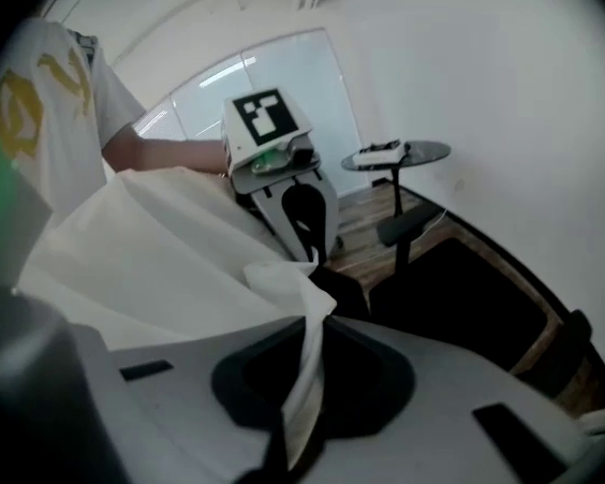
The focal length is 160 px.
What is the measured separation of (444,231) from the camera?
1126 millimetres

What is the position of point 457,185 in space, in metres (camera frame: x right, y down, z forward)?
(1.266, -0.459, 0.950)

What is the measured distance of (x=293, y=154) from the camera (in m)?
0.16

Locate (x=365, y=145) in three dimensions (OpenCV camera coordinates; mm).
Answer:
(863, -1348, 1943)

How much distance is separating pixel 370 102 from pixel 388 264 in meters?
1.98

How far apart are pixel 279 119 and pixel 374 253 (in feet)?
4.43

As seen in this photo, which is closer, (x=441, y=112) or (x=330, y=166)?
(x=441, y=112)

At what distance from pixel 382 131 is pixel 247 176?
2.31 meters

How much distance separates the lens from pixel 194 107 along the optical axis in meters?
1.61

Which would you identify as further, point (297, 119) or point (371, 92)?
point (371, 92)

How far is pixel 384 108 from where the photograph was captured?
1.41m

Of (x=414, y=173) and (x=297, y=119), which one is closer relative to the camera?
(x=297, y=119)

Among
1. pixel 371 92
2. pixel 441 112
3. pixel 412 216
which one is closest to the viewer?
pixel 412 216

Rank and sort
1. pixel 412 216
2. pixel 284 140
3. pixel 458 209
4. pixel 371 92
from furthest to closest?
1. pixel 371 92
2. pixel 458 209
3. pixel 412 216
4. pixel 284 140

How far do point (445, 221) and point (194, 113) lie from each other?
10.824 feet

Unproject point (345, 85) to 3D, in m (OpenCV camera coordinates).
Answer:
(0.529, -2.026, 1.529)

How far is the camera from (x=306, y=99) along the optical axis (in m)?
1.65

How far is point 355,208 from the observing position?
1923 millimetres

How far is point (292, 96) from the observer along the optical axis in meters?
1.62

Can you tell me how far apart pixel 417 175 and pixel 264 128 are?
75.04 inches

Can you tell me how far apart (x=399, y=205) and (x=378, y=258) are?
0.50 metres

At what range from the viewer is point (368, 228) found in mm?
1580

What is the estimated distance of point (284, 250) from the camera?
0.17 m
